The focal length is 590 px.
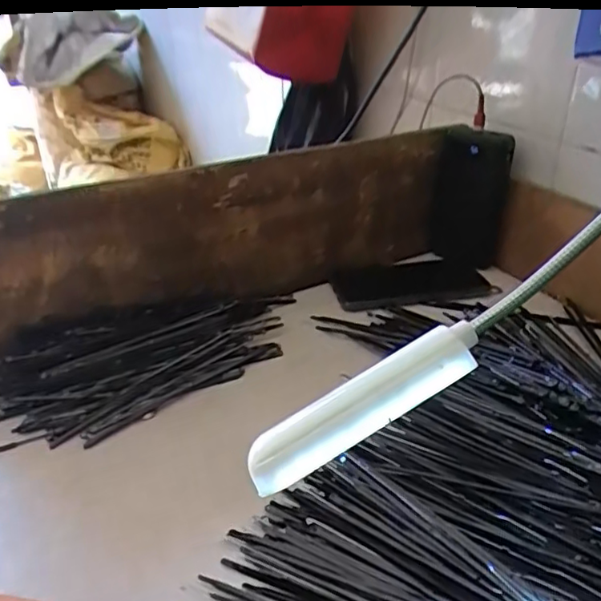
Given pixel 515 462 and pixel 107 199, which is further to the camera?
pixel 107 199

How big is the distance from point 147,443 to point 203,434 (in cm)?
4.5

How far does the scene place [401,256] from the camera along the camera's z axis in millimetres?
729

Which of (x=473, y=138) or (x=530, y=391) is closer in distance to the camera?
(x=530, y=391)

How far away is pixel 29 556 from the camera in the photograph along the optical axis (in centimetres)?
39.0

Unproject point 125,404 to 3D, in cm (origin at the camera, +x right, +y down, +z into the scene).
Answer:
(-14.5, 8.6, 49.2)

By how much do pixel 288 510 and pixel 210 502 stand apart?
0.064m

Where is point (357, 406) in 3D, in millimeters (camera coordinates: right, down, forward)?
(19, 34, 193)

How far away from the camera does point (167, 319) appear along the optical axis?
0.554 metres

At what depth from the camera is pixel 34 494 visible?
0.424 m

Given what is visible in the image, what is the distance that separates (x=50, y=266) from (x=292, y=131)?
1.539 feet

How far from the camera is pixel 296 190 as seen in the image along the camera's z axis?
613 mm

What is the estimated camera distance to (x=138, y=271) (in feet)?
1.845

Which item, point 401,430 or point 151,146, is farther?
point 151,146

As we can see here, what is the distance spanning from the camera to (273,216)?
61.5 cm

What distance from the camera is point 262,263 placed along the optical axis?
0.637 meters

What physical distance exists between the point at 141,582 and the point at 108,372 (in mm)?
192

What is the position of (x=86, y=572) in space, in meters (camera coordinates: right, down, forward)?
(-0.137, 0.174, 0.381)

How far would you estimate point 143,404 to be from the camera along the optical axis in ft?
1.621

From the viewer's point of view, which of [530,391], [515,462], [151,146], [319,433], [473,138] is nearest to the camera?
[319,433]

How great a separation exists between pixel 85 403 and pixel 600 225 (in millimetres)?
414

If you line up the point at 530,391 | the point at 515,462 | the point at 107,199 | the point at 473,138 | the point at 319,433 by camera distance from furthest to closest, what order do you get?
the point at 473,138
the point at 107,199
the point at 530,391
the point at 515,462
the point at 319,433

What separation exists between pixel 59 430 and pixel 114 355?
0.268ft
